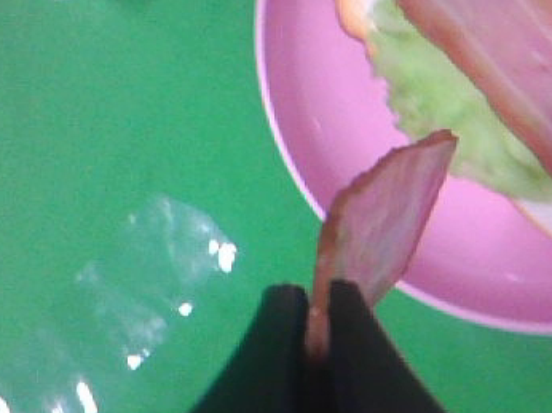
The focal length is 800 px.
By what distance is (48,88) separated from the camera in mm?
373

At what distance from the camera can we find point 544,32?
0.281 m

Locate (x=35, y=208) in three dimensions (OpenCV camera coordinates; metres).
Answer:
(-0.111, 0.000, 0.379)

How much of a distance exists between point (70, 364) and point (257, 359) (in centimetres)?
30.3

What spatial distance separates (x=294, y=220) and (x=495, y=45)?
0.368 feet

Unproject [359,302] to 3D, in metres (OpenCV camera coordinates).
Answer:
(0.012, 0.013, 0.111)

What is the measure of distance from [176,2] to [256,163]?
81 millimetres

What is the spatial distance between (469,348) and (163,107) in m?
0.166

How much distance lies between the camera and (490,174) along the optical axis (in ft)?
0.953

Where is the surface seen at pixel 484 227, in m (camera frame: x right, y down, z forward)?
(0.081, 0.008, 0.310)

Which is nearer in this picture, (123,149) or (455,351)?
(455,351)

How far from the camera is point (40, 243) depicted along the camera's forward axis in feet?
1.244

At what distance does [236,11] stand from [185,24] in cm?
2.5

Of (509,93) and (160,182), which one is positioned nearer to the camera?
(509,93)

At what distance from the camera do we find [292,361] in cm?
9.6

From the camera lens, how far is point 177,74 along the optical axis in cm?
35.3

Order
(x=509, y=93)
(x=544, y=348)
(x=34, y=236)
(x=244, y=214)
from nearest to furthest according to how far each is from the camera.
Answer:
(x=509, y=93) → (x=544, y=348) → (x=244, y=214) → (x=34, y=236)

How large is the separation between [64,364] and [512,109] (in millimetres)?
232

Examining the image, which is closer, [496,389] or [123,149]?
[496,389]

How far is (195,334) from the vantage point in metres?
0.359

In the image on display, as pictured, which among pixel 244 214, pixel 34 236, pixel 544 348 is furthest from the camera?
pixel 34 236

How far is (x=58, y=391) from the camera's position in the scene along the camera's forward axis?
38.1cm

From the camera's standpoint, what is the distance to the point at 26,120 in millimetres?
377
